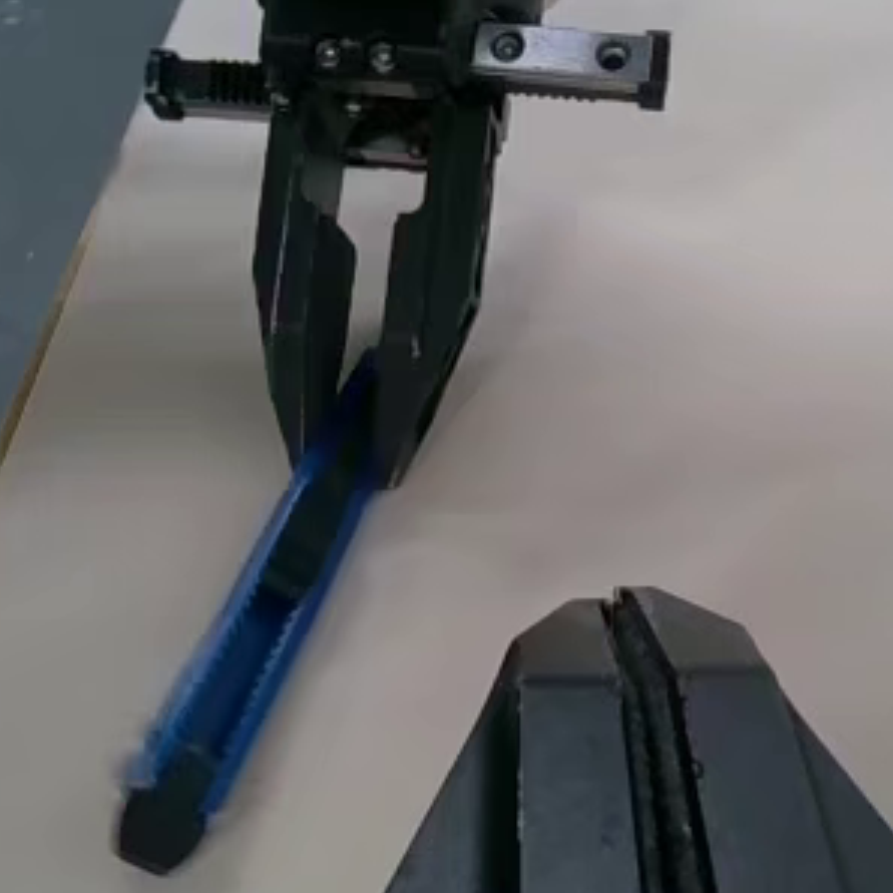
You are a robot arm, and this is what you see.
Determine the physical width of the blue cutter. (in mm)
14 millimetres.
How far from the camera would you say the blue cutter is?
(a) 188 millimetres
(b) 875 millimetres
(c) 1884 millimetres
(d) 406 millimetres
a
